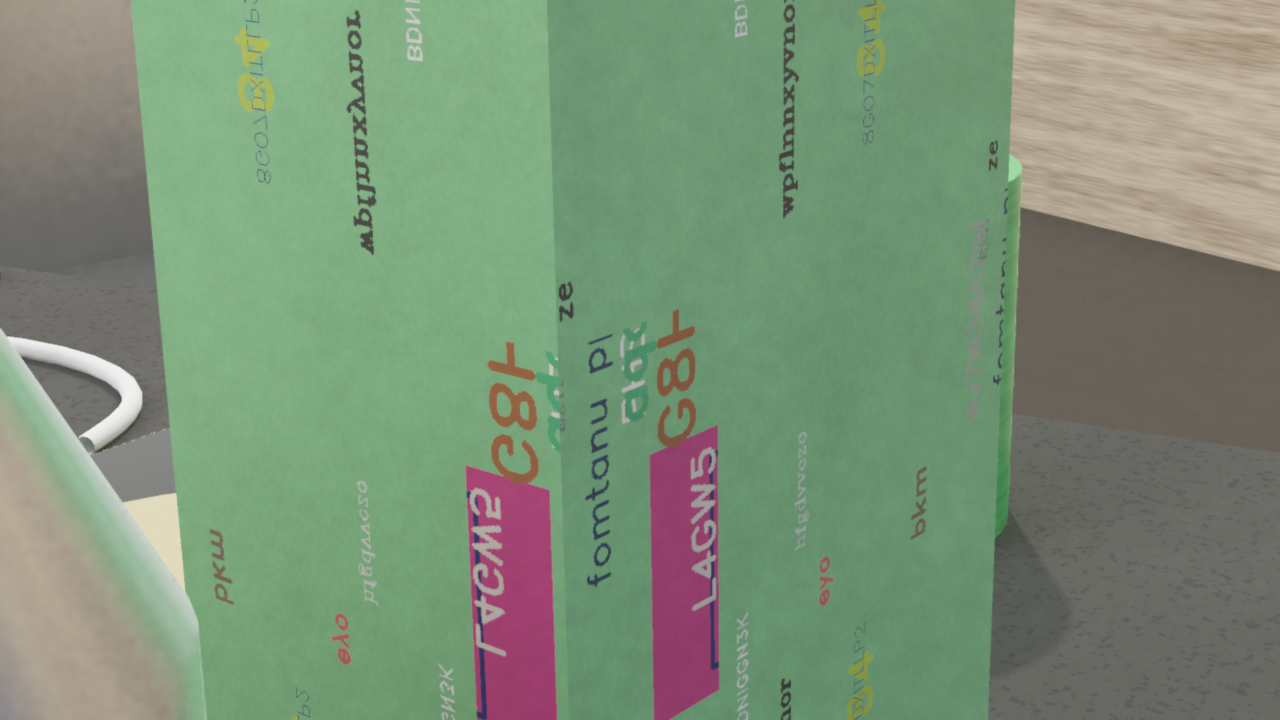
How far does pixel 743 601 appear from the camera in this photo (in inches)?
9.73

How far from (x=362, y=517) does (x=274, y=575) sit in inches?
0.80

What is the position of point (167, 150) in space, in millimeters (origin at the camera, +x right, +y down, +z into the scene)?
(-56, -25, 245)

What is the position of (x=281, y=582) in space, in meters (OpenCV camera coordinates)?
(-0.044, 0.027, 0.252)

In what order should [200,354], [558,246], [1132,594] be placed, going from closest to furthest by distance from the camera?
[558,246], [200,354], [1132,594]

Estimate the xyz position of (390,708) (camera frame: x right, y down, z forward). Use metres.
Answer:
(-0.030, 0.041, 0.244)

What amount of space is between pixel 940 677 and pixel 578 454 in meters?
0.093

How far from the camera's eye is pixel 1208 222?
3146 mm

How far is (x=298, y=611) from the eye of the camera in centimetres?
25.1

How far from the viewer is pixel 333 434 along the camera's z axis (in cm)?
23.9

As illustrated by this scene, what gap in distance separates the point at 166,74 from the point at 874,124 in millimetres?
84

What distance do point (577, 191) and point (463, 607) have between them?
52 millimetres

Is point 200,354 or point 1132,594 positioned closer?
point 200,354

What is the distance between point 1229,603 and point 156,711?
0.996 ft

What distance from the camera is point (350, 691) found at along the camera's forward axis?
24.9 cm

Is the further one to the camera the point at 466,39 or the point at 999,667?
the point at 999,667

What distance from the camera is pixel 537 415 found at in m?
0.216

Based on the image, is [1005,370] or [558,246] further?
[1005,370]

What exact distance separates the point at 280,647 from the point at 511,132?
8.2 cm

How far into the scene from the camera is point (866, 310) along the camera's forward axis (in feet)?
0.842

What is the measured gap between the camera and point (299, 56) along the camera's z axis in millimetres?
226

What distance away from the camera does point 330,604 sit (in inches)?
9.72

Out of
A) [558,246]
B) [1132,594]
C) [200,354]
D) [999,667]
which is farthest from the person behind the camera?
[1132,594]
